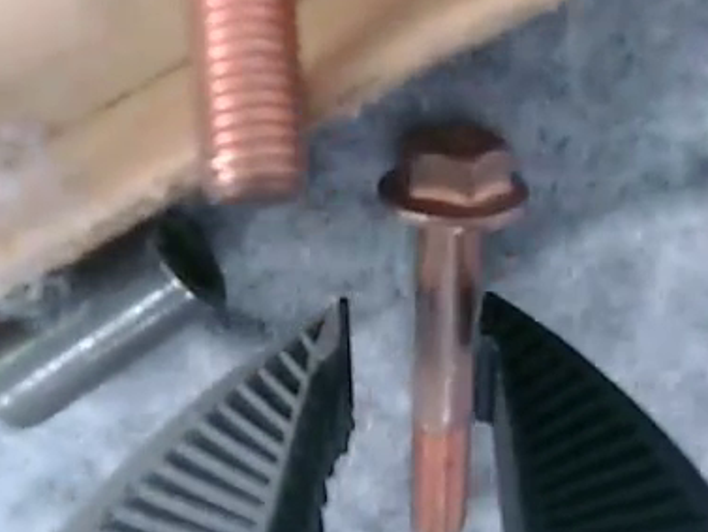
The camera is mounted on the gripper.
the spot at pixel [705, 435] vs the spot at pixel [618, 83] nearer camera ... The spot at pixel [618, 83]
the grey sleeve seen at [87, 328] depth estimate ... 0.119 meters
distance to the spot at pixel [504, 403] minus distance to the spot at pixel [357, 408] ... -0.035 meters
